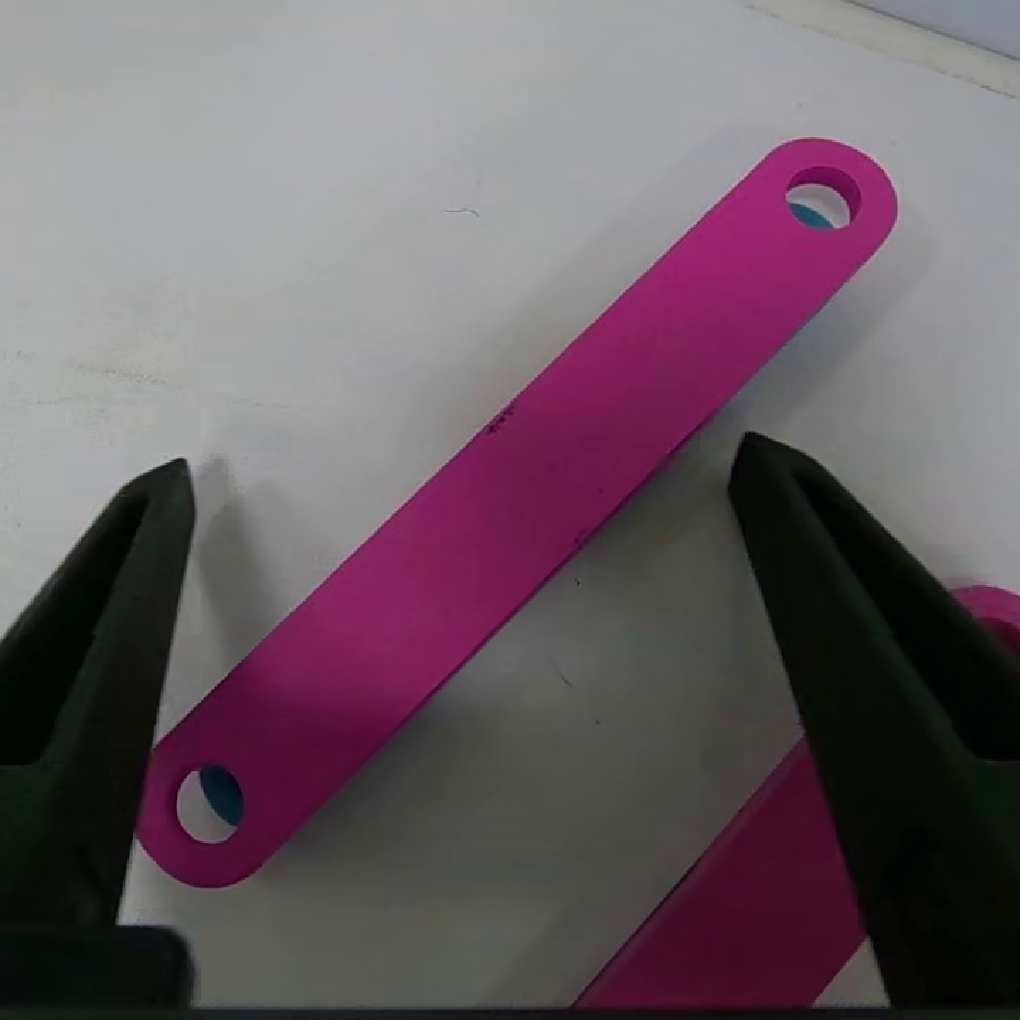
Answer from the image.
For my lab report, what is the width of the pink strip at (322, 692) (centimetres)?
1.9 cm
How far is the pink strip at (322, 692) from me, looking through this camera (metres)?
0.113 m
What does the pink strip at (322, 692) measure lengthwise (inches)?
5.1 in
